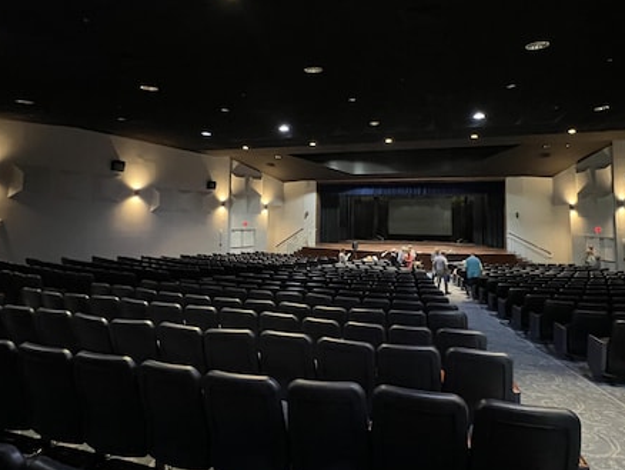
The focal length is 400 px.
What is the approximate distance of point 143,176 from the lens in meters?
15.2

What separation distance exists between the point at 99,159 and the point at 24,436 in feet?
39.7

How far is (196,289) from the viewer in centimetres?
730

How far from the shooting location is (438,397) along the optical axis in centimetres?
205

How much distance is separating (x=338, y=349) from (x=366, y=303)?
2.68 metres

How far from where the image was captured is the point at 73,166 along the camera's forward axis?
13.2 m

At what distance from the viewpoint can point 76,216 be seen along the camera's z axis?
13.5 m

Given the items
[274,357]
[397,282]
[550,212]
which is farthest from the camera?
[550,212]

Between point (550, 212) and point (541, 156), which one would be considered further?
point (550, 212)

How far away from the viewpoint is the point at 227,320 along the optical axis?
4.91 meters

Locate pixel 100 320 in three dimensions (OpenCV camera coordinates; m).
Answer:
(-2.00, 0.79, 4.15)

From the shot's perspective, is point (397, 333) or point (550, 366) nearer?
point (397, 333)

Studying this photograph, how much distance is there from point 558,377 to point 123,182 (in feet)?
46.3

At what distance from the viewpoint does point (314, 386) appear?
7.53 ft

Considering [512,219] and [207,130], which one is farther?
[512,219]

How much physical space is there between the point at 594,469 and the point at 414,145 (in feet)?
42.4

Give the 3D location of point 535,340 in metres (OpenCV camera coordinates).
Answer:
(3.89, 1.82, 6.86)

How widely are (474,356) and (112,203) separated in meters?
14.0

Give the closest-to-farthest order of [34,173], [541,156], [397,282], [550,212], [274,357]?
[274,357], [397,282], [34,173], [541,156], [550,212]

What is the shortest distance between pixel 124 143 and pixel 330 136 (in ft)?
23.9

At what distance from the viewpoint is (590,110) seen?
9.08m

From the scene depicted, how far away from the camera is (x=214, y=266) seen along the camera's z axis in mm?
11706

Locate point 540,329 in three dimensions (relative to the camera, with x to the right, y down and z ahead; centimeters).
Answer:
(366, 149, 630)
